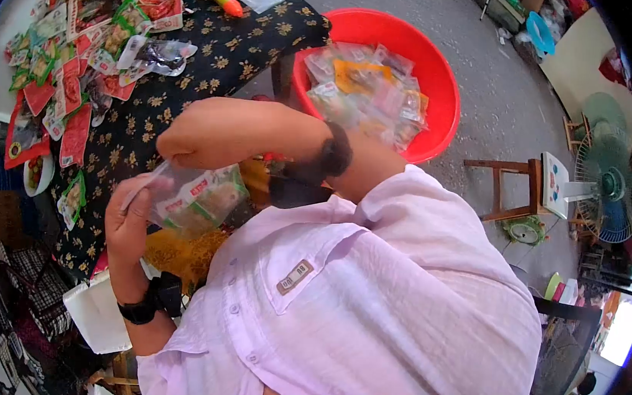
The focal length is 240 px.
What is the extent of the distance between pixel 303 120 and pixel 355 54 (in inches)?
33.19

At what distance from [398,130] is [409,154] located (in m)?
0.105

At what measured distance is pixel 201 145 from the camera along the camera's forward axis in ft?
0.549

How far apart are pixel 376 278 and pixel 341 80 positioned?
810 mm

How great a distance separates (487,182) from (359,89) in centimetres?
81.9

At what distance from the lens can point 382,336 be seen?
0.128 meters

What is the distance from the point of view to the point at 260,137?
0.173 meters

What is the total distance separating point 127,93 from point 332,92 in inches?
26.05

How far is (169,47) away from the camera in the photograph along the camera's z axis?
1.041ft

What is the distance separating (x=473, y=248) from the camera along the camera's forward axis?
13.5 cm

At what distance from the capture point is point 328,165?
225 millimetres

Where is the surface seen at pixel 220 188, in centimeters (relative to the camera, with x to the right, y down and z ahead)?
(-12.7, -1.2, 29.4)

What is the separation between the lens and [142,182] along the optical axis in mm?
178

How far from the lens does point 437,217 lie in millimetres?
178

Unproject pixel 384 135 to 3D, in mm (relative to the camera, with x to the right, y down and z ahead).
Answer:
(248, -225, 804)

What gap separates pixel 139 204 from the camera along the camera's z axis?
17.8cm

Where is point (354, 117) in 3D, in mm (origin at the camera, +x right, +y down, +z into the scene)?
(138, -279, 776)
